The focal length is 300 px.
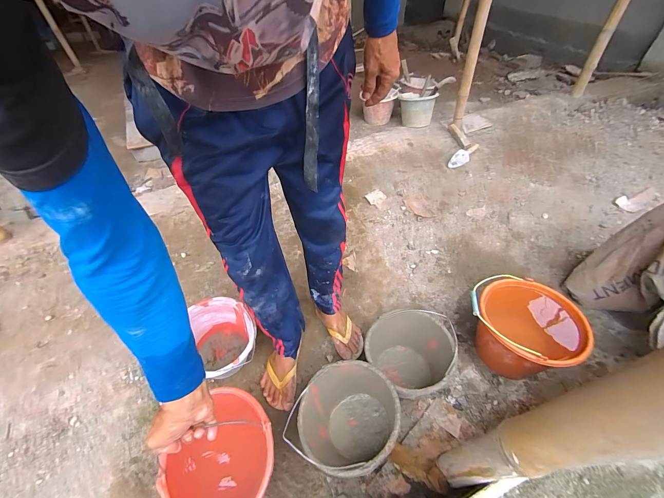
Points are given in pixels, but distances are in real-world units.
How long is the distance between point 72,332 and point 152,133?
1003 millimetres

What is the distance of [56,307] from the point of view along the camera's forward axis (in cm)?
112.9

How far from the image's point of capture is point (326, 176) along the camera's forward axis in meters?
0.600

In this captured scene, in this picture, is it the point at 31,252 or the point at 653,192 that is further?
the point at 653,192

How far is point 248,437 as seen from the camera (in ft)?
2.135

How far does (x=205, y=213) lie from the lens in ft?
1.732

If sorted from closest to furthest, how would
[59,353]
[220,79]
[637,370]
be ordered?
1. [637,370]
2. [220,79]
3. [59,353]

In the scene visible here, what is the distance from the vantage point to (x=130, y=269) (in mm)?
311

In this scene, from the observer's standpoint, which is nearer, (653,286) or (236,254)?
(236,254)

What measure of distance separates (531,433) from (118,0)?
0.513m

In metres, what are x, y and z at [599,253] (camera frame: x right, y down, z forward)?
(0.942, 0.015, 1.043)

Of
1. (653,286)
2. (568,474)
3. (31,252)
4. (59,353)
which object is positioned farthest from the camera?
(31,252)

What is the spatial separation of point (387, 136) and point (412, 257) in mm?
1033

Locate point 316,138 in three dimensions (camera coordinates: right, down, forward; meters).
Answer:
(-0.027, -0.191, 0.516)

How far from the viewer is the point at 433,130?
2029 millimetres

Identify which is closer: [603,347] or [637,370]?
[637,370]

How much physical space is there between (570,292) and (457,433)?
712mm

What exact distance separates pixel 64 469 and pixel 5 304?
796 mm

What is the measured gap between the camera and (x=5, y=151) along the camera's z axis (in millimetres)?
183

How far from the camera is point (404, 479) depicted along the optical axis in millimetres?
733

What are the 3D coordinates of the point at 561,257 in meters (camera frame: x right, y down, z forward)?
(0.944, 0.037, 1.219)

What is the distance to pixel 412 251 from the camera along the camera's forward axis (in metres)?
1.278

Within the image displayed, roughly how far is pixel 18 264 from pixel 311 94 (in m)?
1.630
